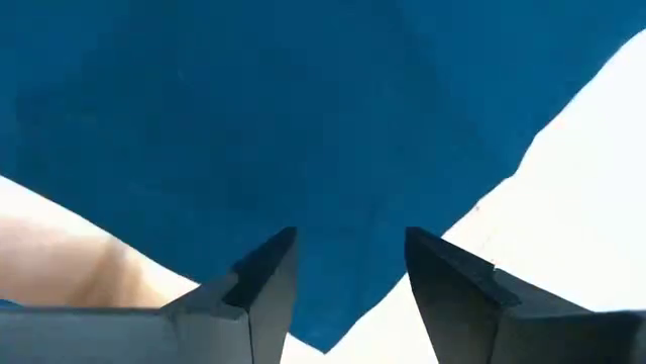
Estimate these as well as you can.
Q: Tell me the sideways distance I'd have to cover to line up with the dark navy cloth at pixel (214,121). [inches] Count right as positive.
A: -1.9
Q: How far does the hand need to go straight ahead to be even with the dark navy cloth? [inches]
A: 0.5
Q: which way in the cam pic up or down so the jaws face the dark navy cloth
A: up
